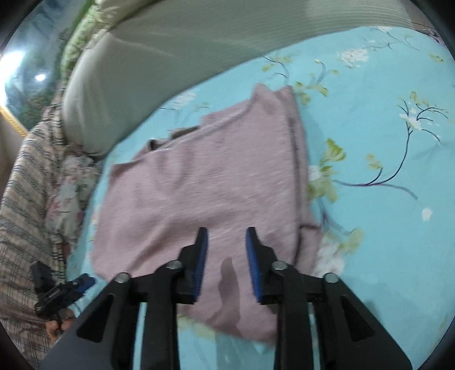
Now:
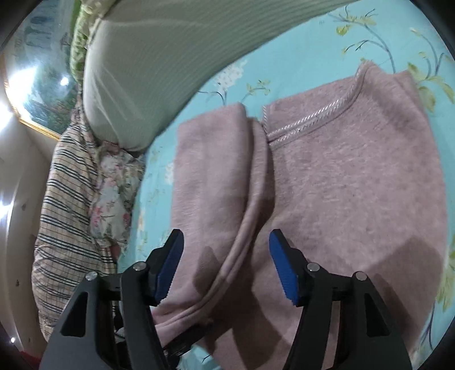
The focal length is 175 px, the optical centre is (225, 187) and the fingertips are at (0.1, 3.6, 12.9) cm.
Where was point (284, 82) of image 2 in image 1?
[220, 103]
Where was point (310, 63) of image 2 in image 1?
[240, 90]
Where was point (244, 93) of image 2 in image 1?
[192, 110]
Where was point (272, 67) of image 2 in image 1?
[215, 93]
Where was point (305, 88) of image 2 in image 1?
[230, 105]
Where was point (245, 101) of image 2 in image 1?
[191, 114]
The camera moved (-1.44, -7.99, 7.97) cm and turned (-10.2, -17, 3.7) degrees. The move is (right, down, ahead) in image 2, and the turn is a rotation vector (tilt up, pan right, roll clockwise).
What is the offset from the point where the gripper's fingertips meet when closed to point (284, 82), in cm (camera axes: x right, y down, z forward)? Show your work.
In image 1: (220, 103)
Lens distortion: too large to triangulate
Estimated depth ≈ 21.7 cm
Right of the camera ≈ 8.9 cm
Down from the camera ≈ -15.7 cm
Offset = (right, down, depth) − fingertips = (8.9, -15.7, 21.7) − (0.1, 3.6, 12.9) = (8.8, -19.3, 8.8) cm
If I closed now, would that point be between the fingertips? no
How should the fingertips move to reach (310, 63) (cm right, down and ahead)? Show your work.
In image 1: (240, 90)
Lens distortion: too large to triangulate
Estimated depth ≈ 18.1 cm
Right of the camera ≈ 12.2 cm
Down from the camera ≈ -17.9 cm
Offset = (right, down, depth) − fingertips = (12.2, -17.9, 18.1) − (0.1, 3.6, 12.9) = (12.1, -21.5, 5.2) cm
If I closed now, would that point be between the fingertips? no
